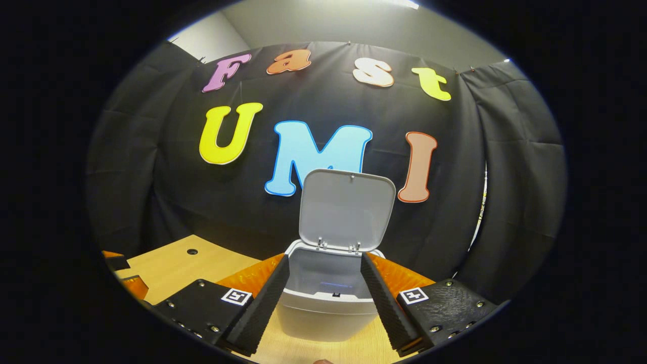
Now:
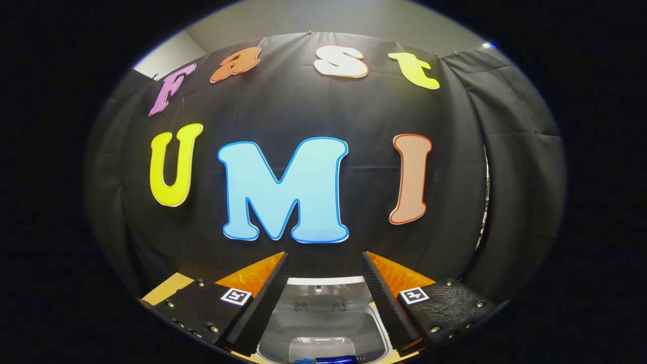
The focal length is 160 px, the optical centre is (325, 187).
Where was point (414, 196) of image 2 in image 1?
[419, 182]
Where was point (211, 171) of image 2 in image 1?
[262, 139]
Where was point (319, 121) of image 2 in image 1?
[354, 114]
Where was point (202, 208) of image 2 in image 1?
[248, 168]
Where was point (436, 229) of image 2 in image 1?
[436, 215]
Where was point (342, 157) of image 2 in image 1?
[368, 142]
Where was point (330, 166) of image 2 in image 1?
[358, 146]
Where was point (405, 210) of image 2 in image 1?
[411, 191]
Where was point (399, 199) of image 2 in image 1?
[406, 181]
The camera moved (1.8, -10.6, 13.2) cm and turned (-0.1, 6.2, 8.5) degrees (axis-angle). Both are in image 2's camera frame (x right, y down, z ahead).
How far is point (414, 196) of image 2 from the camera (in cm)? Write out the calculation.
Match in image 1: (419, 182)
Lens distortion: too large to triangulate
Depth ≈ 42.1 cm
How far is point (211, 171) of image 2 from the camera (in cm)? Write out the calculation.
Match in image 1: (262, 139)
Lens distortion: too large to triangulate
Depth ≈ 36.1 cm
